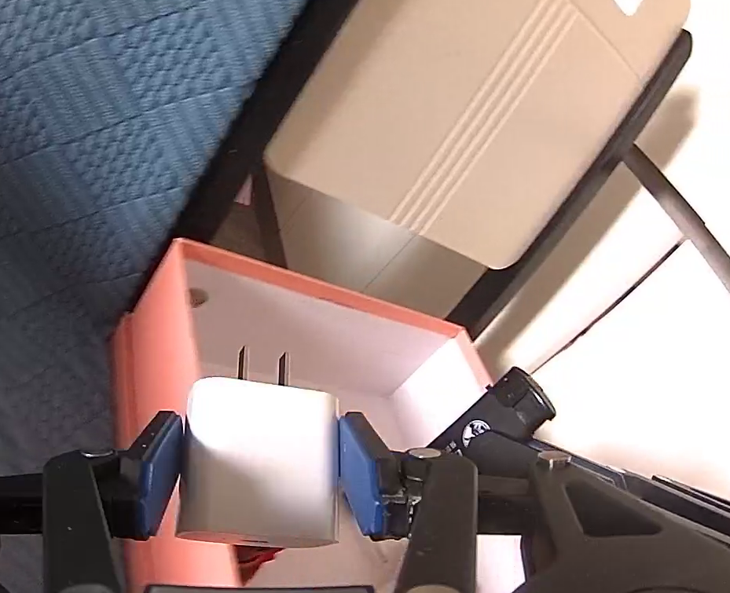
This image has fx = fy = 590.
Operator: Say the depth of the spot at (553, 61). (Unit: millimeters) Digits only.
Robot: 443
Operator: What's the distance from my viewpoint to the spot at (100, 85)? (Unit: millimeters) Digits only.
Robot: 333
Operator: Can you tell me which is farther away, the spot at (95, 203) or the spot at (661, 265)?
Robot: spot at (661, 265)
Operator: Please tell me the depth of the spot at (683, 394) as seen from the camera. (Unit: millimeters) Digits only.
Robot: 539
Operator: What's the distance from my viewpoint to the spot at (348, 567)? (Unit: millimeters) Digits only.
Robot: 418
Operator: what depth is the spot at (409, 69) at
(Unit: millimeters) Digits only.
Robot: 400
